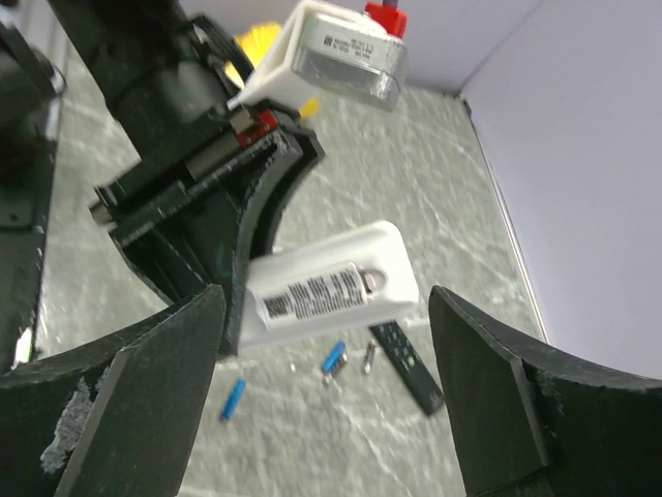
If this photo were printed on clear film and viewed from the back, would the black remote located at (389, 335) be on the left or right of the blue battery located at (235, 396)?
left

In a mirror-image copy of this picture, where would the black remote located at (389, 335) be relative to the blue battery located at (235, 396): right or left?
left

